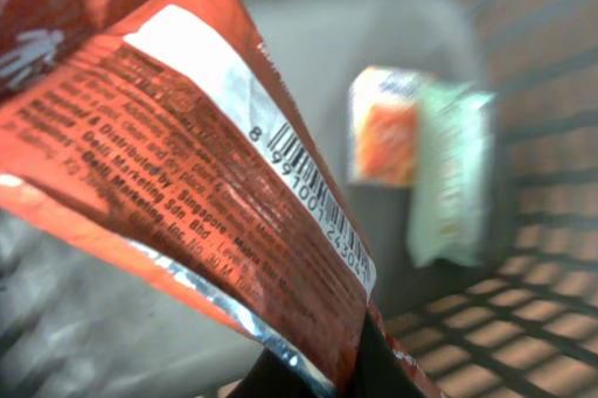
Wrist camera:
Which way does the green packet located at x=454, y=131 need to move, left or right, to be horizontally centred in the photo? Left.
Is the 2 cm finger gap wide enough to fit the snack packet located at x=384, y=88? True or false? False.
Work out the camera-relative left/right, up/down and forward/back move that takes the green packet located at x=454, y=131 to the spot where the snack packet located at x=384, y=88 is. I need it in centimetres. Left by 4.8 cm, then up by 2.8 cm, then back by 0.5 cm.
